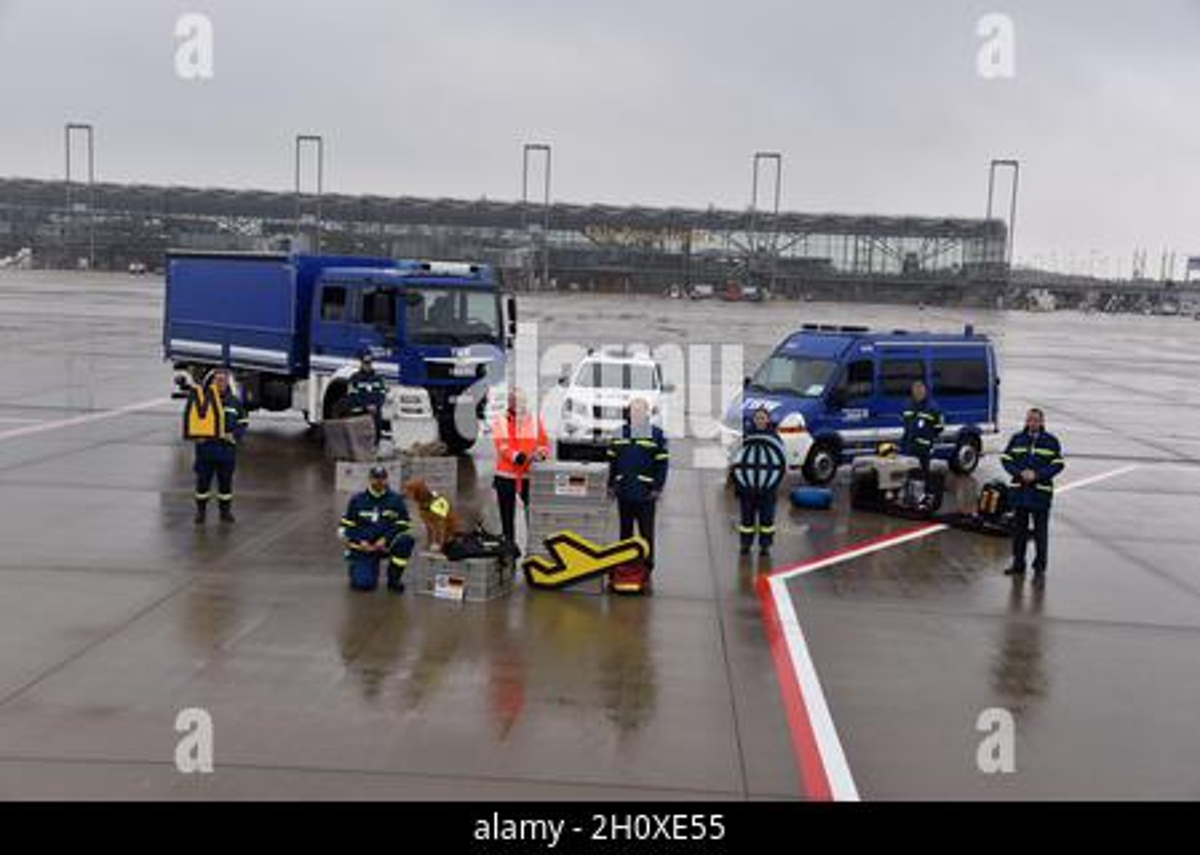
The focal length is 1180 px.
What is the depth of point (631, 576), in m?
10.906
